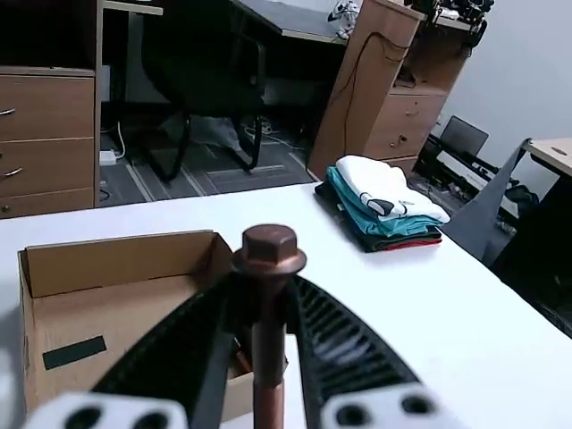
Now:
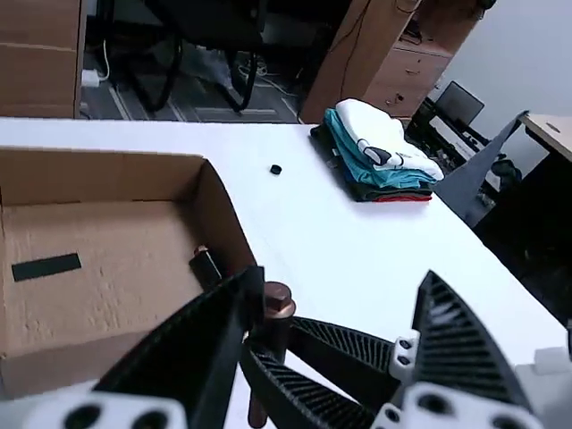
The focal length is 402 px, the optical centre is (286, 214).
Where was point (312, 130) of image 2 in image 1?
[316, 187]
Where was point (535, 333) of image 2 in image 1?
[566, 368]
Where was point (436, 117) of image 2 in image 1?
[443, 152]
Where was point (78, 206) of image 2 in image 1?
[101, 291]
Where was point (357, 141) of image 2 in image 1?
[359, 195]
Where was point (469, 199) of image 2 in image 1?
[487, 230]
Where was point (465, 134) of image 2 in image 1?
[474, 165]
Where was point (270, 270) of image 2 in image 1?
hidden
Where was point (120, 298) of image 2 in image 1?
hidden
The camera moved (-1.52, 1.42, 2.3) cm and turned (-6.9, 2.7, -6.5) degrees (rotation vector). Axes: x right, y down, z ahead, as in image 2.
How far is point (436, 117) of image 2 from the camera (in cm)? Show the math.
Same point in image 1: (443, 152)
Lens distortion: small
With the camera's turn undone = (443, 152) rotated by (6.9, -2.7, 6.5) degrees = (434, 120)
Parallax in y = 120 - 117 = 3 px, too small to triangulate
Depth ≈ 286.3 cm
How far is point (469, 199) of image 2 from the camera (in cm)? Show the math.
Same point in image 1: (487, 230)
Lens distortion: small
With the camera's turn undone = (487, 230) rotated by (6.9, -2.7, 6.5) degrees = (463, 203)
Parallax in x = 463 - 469 = -6 px, too small to triangulate
Depth ≈ 164.8 cm
